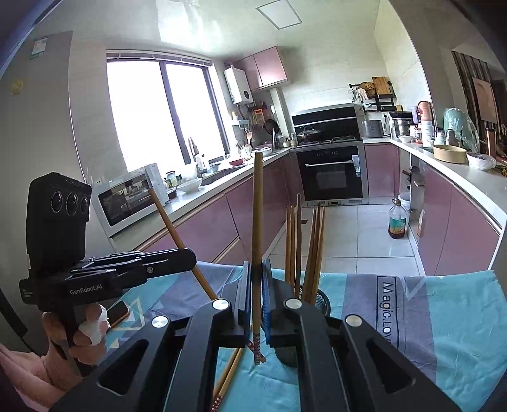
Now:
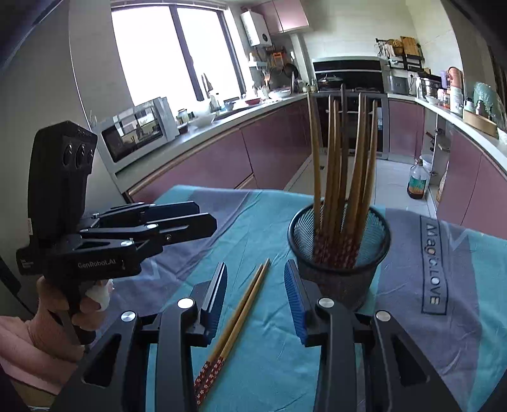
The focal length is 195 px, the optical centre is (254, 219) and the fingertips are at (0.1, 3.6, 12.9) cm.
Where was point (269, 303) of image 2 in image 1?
[252, 357]
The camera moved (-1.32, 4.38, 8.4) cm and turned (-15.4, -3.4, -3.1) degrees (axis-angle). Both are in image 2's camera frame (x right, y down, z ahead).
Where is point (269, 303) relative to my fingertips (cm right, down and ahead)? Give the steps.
In image 1: (252, 357)
Lens distortion: too large to triangulate
Depth by eye ≈ 21.3 cm
Right of the camera ≈ 1.7 cm
Down from the camera ≈ 9.8 cm
Offset = (right, down, depth) - fingertips = (1.7, 9.8, 21.3) - (0.1, 3.6, 12.9) = (1.6, 6.2, 8.4) cm
Would closing now pinch that exact spot? no
